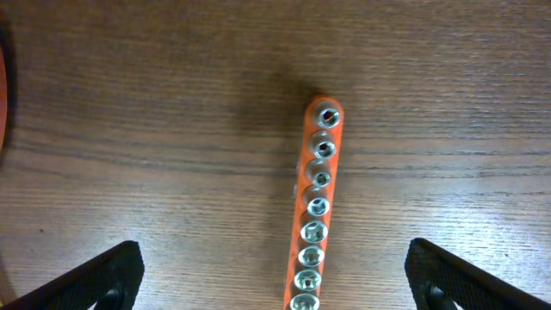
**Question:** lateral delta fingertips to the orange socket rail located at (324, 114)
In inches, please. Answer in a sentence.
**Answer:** Relative to the jaws, the side-to-side position of the orange socket rail located at (324, 114) is 0.8 inches to the right.

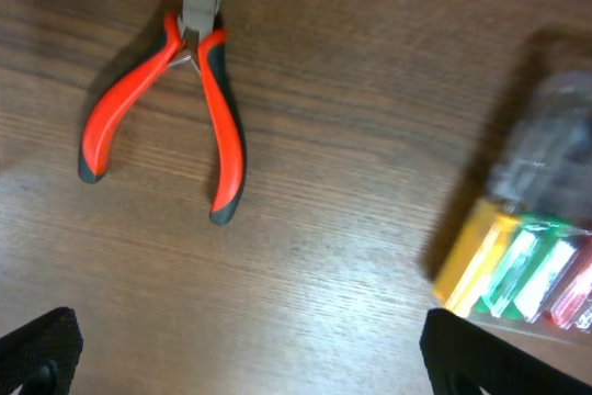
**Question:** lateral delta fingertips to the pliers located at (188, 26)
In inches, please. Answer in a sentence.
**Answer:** Relative to the jaws, the side-to-side position of the pliers located at (188, 26) is 0.9 inches to the left.

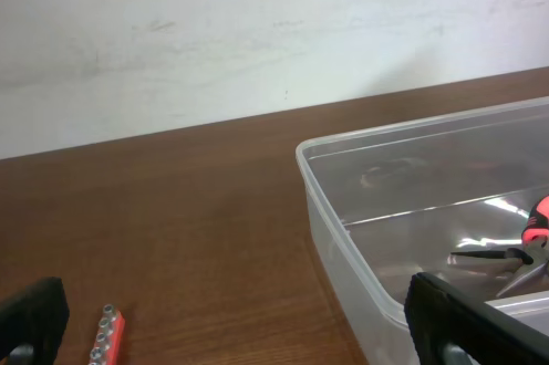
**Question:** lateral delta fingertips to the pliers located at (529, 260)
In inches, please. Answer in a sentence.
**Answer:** Relative to the jaws, the side-to-side position of the pliers located at (529, 260) is 9.0 inches to the right.

